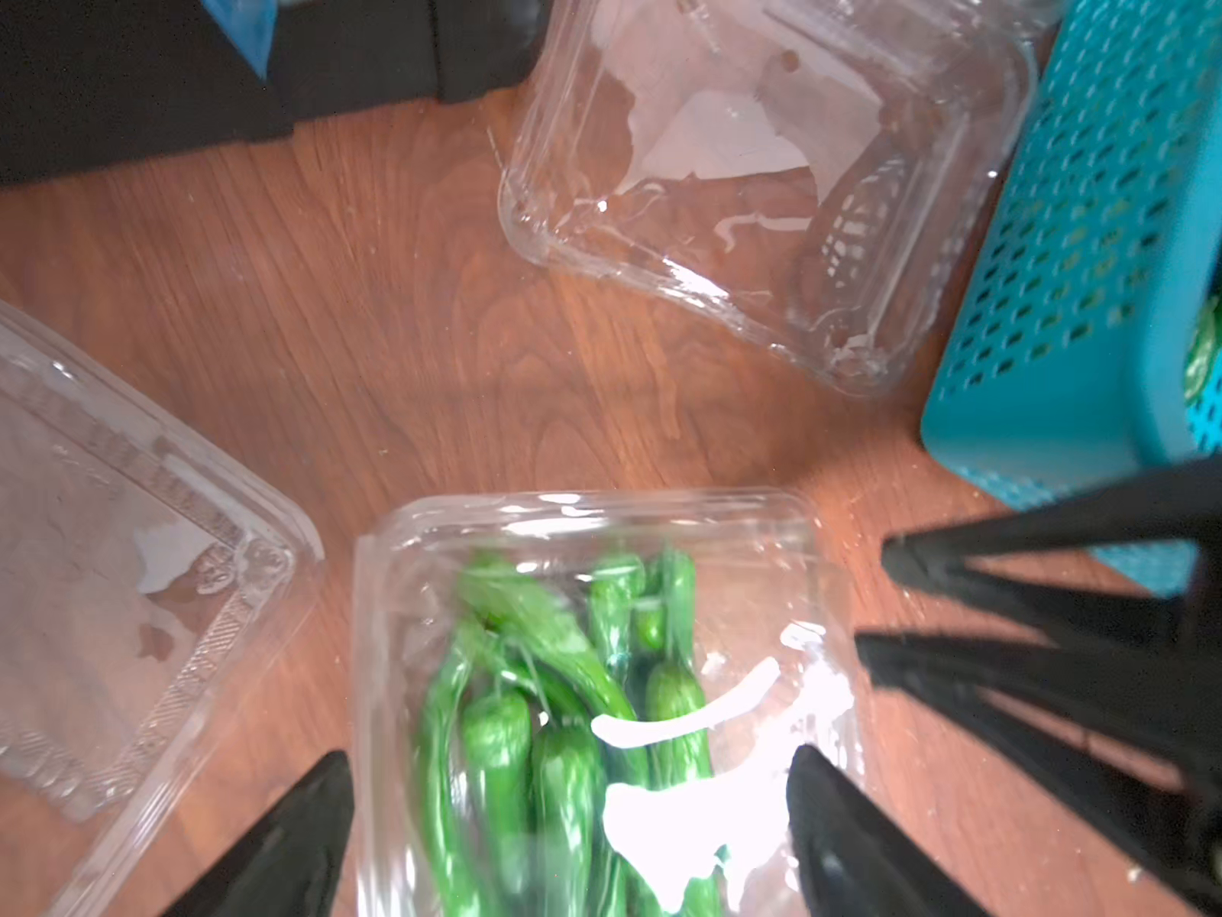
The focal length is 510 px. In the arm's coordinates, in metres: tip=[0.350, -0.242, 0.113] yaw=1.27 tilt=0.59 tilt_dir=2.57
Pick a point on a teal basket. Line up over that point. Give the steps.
Teal basket: pixel (1081, 239)
Spot straight below the gripper: (540, 659)
Error right in the image ≈ 0.184 m
Error up in the image ≈ 0.130 m
Image right, in the arm's axes = (cos(yaw), sin(yaw)) = (cos(1.27), sin(1.27)) = (0.296, 0.955)
Image up, in the arm's axes = (-sin(yaw), cos(yaw)) = (-0.955, 0.296)
Move = error right · image right + error up · image up = 0.184 · (0.296, 0.955) + 0.130 · (-0.955, 0.296) = (-0.070, 0.214) m
Target = tip + move = (0.350, -0.242) + (-0.070, 0.214) = (0.280, -0.028) m
Length of the move = √((-0.070)² + 0.214²) = 0.225 m
Lined up to begin with (within 0.02 m)? 0.225 ≥ 0.02, so no
